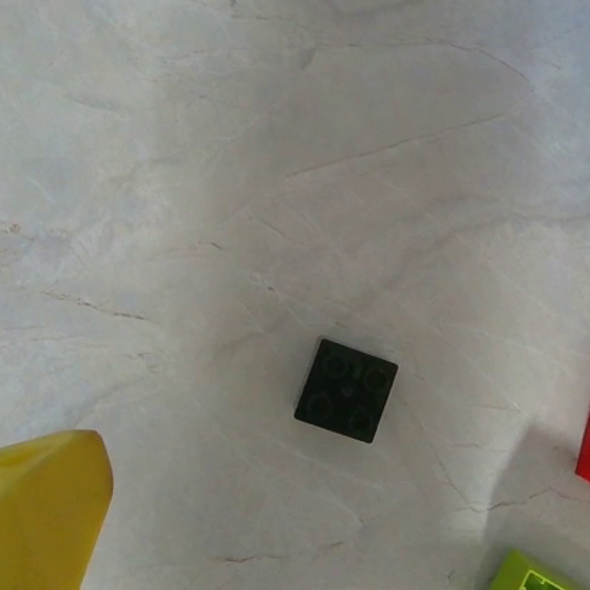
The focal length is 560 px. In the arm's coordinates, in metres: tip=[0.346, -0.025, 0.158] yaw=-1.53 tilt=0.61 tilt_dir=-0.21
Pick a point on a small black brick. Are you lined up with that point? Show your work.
Small black brick: pixel (346, 390)
Spot straight below the gripper: (328, 386)
Offset right in the picture ≈ 0.007 m
Offset up in the picture ≈ -0.002 m
Picture right, in the arm's axes = (cos(yaw), sin(yaw)) = (cos(-1.53), sin(-1.53)) = (0.041, -0.999)
Picture up, in the arm's axes = (-sin(yaw), cos(yaw)) = (0.999, 0.041)
Move = offset right × picture right + offset up × picture up = 0.007 × (0.041, -0.999) + (-0.002) × (0.999, 0.041) = (-0.002, -0.007) m
Goal = tip + move = (0.346, -0.025) + (-0.002, -0.007) = (0.344, -0.032) m
Length of the move = √((-0.002)² + (-0.007)²) = 0.007 m
Lined up (within 0.02 m)? 0.007 < 0.02, so yes
